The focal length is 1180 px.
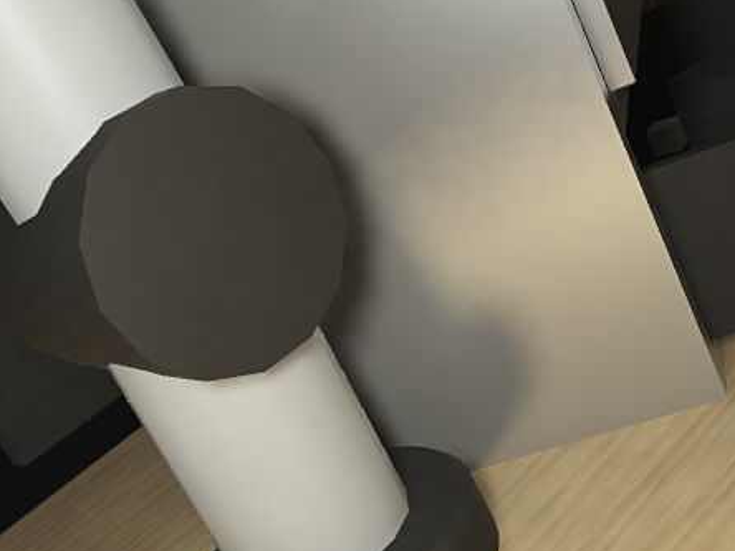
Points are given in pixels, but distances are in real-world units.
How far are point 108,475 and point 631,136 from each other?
0.450 metres

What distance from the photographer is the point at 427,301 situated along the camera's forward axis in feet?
1.822

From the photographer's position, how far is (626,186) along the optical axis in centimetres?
50.9

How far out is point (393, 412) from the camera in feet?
1.923

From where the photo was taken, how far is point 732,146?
51.9 cm

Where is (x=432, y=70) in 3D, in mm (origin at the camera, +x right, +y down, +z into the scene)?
(28, -89, 507)

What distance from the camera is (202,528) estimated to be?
0.674 meters

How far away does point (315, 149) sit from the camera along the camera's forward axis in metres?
0.454

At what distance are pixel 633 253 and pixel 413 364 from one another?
12.1cm

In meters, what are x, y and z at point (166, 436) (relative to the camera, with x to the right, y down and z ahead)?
(-0.080, 0.064, 0.473)

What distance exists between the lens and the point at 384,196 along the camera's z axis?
1.763 feet

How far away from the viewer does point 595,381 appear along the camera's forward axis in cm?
55.3

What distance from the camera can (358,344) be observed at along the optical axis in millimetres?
574

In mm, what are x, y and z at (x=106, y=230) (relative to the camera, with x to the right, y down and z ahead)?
(-89, -15, 405)
